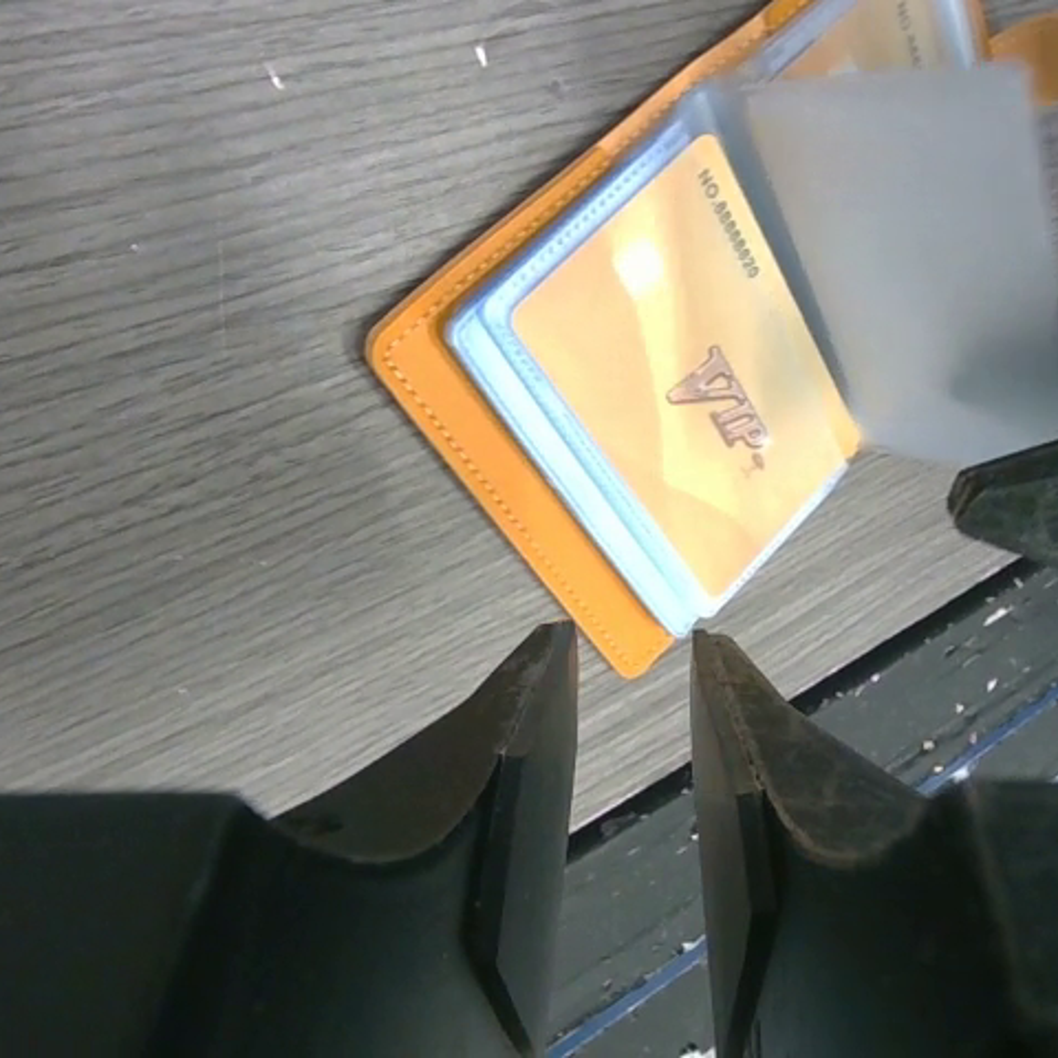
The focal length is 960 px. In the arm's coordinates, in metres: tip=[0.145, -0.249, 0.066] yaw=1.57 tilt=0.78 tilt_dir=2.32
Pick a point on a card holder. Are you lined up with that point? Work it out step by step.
Card holder: at (578, 541)
Spot straight below the gripper: (469, 542)
Error right in the image ≈ 0.022 m
Error up in the image ≈ -0.003 m
Image right, in the arm's axes = (cos(yaw), sin(yaw)) = (cos(1.57), sin(1.57)) = (0.001, 1.000)
Image up, in the arm's axes = (-sin(yaw), cos(yaw)) = (-1.000, 0.001)
Move = error right × image right + error up × image up = 0.022 × (0.001, 1.000) + (-0.003) × (-1.000, 0.001) = (0.003, 0.022) m
Target = tip + move = (0.145, -0.249) + (0.003, 0.022) = (0.148, -0.227) m
Length of the move = √(0.003² + 0.022²) = 0.022 m
Lined up (within 0.02 m)? 0.022 ≥ 0.02, so no
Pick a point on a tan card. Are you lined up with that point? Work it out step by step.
Tan card: at (662, 329)
Spot straight below the gripper: (469, 542)
Error right in the image ≈ 0.038 m
Error up in the image ≈ 0.040 m
Image right, in the arm's axes = (cos(yaw), sin(yaw)) = (cos(1.57), sin(1.57)) = (0.001, 1.000)
Image up, in the arm's axes = (-sin(yaw), cos(yaw)) = (-1.000, 0.001)
Move = error right × image right + error up × image up = 0.038 × (0.001, 1.000) + 0.040 × (-1.000, 0.001) = (-0.040, 0.038) m
Target = tip + move = (0.145, -0.249) + (-0.040, 0.038) = (0.105, -0.211) m
Length of the move = √((-0.040)² + 0.038²) = 0.055 m
Lined up (within 0.02 m)? 0.055 ≥ 0.02, so no
